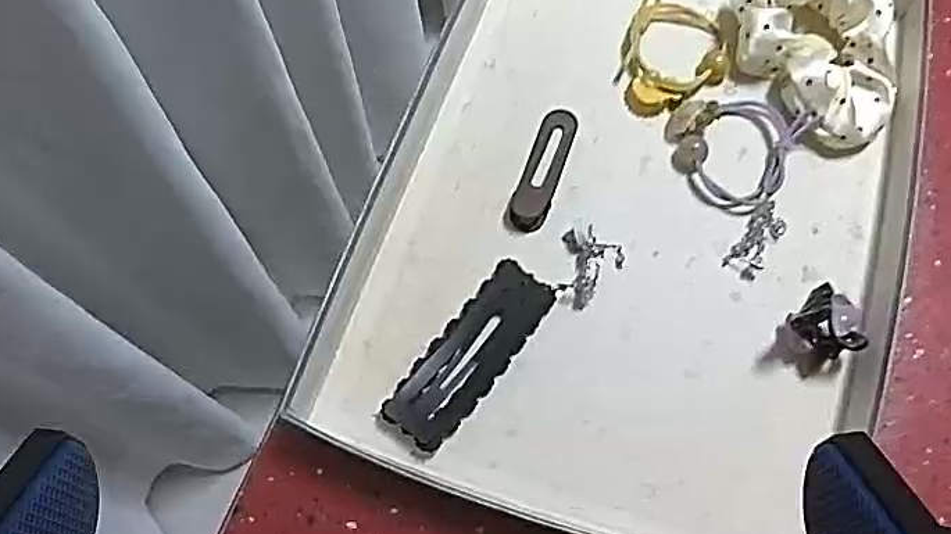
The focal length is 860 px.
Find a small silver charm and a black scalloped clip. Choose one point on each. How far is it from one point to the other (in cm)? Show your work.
Small silver charm: pixel (582, 242), depth ~ 33.7 cm
Black scalloped clip: pixel (458, 368), depth ~ 32.3 cm
Gap in the image plane ~ 6.8 cm
Depth gap = 33.7 - 32.3 = 1.4 cm
Distance = sqrt(gap in the image plane**2 + depth gap**2) = sqrt(6.8**2 + 1.4**2) = 6.9 cm
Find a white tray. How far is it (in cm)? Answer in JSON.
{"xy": [660, 423], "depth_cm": 31.2}
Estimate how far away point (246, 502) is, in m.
0.31
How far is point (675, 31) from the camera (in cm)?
38.3
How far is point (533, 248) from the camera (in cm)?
34.5
